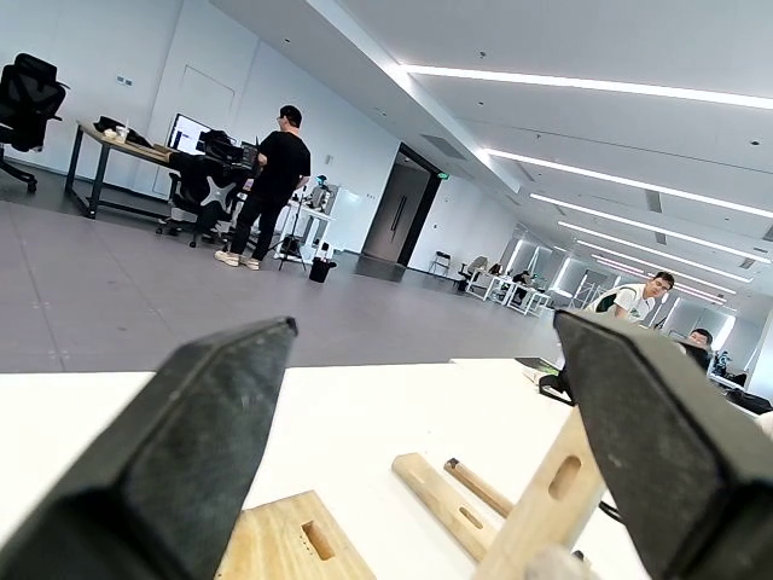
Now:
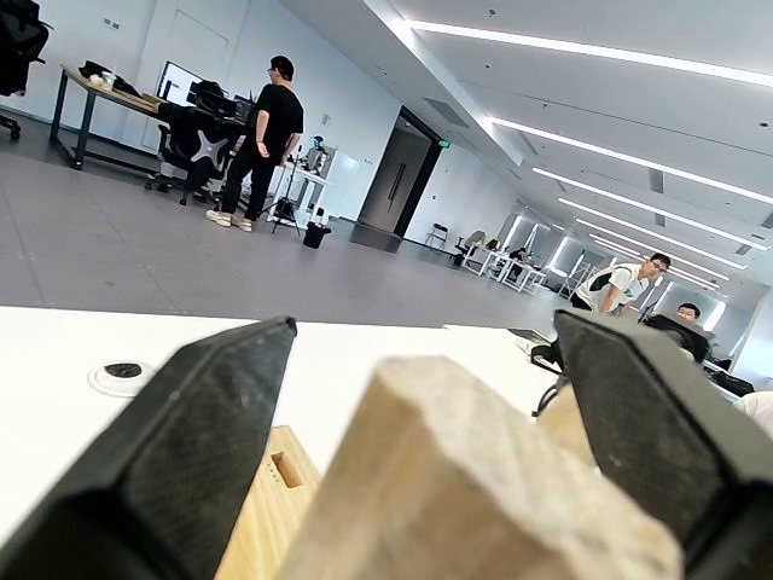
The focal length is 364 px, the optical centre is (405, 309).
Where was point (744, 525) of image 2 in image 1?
on the gripper
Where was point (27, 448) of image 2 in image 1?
hidden
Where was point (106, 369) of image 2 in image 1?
hidden
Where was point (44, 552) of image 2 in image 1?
on the gripper
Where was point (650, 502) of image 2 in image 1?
on the gripper
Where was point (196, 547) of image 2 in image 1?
on the gripper
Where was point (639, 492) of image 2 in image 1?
on the gripper
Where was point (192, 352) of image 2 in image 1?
on the gripper
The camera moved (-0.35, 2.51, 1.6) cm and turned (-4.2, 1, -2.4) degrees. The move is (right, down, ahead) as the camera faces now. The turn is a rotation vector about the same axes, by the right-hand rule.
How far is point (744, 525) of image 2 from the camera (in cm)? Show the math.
In image 1: it moves with the camera, so can't triangulate
Estimated depth ≈ 4.5 cm
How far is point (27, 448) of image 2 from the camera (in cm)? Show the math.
In image 1: hidden, so can't triangulate
Estimated depth ≈ 24.4 cm
